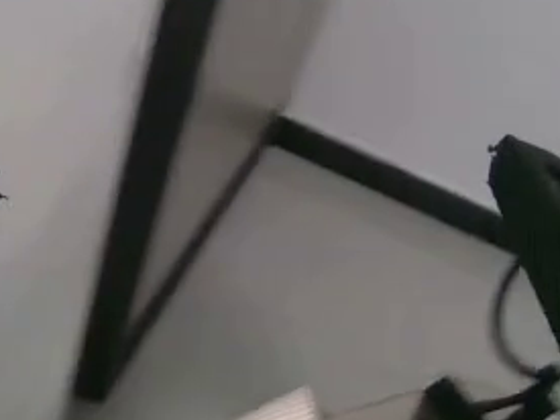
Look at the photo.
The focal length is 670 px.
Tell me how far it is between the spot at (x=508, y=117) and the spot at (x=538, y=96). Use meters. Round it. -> 0.06 meters
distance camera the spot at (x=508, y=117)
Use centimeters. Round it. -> 117 centimeters
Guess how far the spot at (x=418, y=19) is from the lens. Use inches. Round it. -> 43 inches
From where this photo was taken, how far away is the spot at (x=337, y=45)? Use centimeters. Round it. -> 115 centimeters
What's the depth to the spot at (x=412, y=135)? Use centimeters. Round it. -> 122 centimeters
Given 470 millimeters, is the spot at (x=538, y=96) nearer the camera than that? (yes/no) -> No
